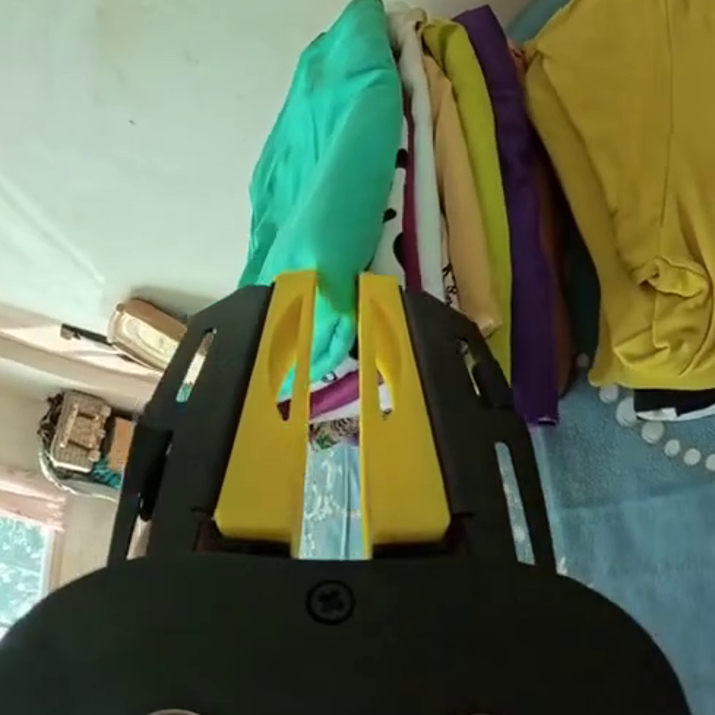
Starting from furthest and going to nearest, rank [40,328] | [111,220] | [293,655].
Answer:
[40,328]
[111,220]
[293,655]

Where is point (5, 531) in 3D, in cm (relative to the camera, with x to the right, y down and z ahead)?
(-272.5, 153.4, 238.6)

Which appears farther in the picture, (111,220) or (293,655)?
(111,220)

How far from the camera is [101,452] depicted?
2.424 metres

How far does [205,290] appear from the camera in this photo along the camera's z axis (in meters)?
1.117

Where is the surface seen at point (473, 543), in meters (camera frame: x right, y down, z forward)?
(0.019, 0.031, 0.064)

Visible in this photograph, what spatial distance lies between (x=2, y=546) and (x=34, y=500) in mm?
553

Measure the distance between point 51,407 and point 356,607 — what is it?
3066 mm

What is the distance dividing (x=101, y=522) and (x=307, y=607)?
12.046 feet

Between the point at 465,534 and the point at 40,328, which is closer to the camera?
the point at 465,534

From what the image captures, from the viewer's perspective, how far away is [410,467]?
7.4 centimetres

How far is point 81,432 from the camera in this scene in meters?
2.290

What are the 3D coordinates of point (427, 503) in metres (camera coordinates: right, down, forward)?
(0.012, 0.025, 0.069)

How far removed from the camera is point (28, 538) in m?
2.490

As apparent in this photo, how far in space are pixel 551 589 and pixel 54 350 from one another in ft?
8.600

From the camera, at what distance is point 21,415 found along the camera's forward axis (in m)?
2.574

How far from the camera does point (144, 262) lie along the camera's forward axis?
978 mm

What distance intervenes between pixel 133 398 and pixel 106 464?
0.533 metres

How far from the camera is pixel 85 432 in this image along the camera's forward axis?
2310 mm

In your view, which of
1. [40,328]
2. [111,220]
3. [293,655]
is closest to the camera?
[293,655]

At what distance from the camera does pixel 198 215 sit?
0.811 metres

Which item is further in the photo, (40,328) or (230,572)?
(40,328)

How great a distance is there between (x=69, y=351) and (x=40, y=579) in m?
2.150
